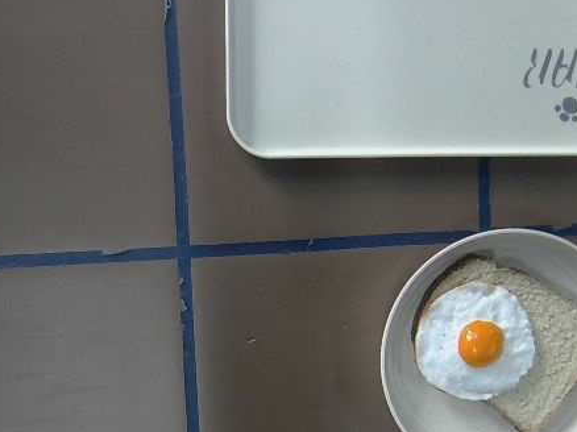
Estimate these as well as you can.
the fried egg seen at 474,344_width (inches) = 3.6
sensor-to-bread seen at 572,335 distance (inches) = 18.6
line length the bread seen at 572,335 to the fried egg seen at 474,344 (inches) = 3.3
